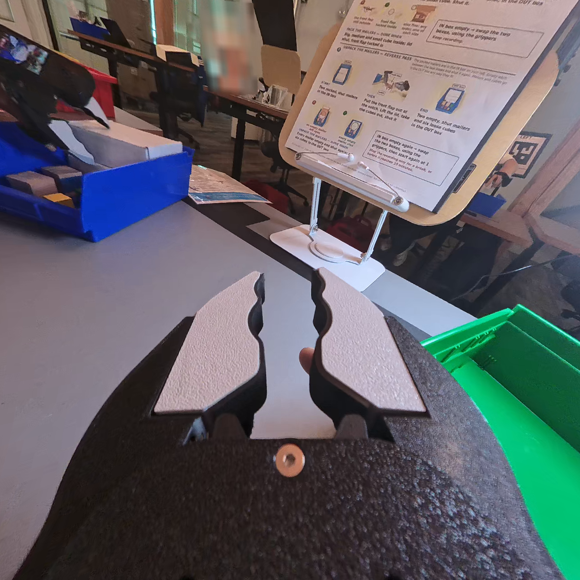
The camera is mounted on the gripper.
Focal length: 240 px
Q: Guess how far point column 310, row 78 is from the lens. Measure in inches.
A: 16.6 inches.
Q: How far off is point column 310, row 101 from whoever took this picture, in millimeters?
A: Point column 310, row 101 sits about 421 millimeters away.
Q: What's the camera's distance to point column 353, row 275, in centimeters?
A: Roughly 47.1 centimeters from the viewpoint.
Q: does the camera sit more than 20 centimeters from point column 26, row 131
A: Yes.
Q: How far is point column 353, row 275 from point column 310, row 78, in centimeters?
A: I get 35.5 centimeters.
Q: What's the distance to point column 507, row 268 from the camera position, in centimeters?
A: The camera is 155.7 centimeters from point column 507, row 268.
